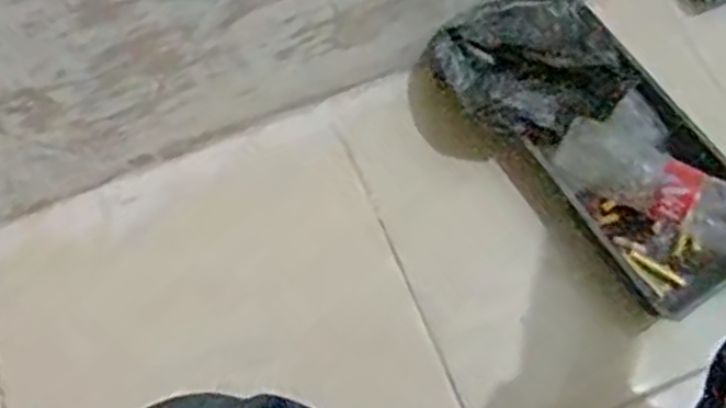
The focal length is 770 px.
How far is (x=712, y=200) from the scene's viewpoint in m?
0.719

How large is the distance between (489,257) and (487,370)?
11.2 cm

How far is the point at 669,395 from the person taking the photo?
731 millimetres

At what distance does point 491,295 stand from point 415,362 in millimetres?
102

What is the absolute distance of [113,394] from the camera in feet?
2.562

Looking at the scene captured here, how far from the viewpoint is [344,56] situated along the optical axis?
0.805 meters

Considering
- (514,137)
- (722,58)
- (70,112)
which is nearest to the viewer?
(70,112)

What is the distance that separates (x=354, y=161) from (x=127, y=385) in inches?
12.70

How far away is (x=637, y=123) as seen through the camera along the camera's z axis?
798 mm

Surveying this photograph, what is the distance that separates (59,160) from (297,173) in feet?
0.787

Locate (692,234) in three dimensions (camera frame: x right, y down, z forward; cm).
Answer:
(31.5, 2.7, 74.6)

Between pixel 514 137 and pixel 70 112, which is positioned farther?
pixel 514 137

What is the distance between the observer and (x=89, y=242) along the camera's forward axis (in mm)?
820

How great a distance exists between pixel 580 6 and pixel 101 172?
1.762 feet

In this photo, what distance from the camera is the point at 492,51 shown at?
0.778 metres

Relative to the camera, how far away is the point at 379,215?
814 millimetres

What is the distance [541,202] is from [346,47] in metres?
0.257

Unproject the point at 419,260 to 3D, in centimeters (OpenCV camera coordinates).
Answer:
(5.8, 5.7, 80.2)

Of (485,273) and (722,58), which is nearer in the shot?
(485,273)

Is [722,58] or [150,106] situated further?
[722,58]

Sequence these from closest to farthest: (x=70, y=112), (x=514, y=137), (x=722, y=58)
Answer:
(x=70, y=112)
(x=514, y=137)
(x=722, y=58)

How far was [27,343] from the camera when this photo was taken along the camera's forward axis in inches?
31.21

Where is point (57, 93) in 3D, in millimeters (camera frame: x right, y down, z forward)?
(-267, -97, 665)
